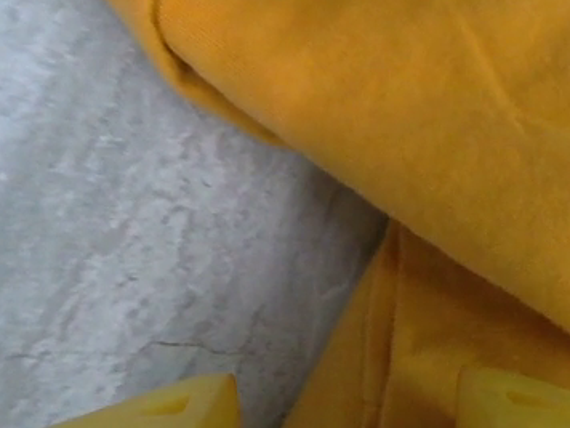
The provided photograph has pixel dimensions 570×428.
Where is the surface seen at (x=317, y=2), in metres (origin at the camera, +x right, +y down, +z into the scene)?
(0.006, -0.036, 0.103)

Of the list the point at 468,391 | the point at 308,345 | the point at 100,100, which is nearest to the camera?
the point at 468,391

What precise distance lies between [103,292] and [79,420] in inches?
1.80

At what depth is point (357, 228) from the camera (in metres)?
0.14

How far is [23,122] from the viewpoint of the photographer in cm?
11.5

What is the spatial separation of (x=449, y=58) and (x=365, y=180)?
0.079 ft

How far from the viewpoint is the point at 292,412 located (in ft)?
0.44

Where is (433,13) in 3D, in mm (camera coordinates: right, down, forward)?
(25, -33, 100)

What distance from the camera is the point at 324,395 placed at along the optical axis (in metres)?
0.13

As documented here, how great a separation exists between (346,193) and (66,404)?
69mm

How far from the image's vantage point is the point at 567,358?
0.344ft

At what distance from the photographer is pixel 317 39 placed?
0.10 meters

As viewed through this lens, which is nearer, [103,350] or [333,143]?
[333,143]

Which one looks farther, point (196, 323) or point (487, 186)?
point (196, 323)

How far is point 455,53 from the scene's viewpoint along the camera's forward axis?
0.10 meters

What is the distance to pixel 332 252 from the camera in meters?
0.14

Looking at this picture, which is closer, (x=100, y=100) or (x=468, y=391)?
(x=468, y=391)

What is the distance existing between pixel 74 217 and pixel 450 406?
76mm

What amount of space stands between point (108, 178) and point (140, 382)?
40 mm

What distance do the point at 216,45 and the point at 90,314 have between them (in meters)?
0.06

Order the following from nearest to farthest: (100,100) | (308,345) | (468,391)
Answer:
(468,391), (100,100), (308,345)

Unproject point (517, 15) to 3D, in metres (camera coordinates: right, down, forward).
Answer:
(0.039, -0.033, 0.099)

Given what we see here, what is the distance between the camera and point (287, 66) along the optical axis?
0.10 metres
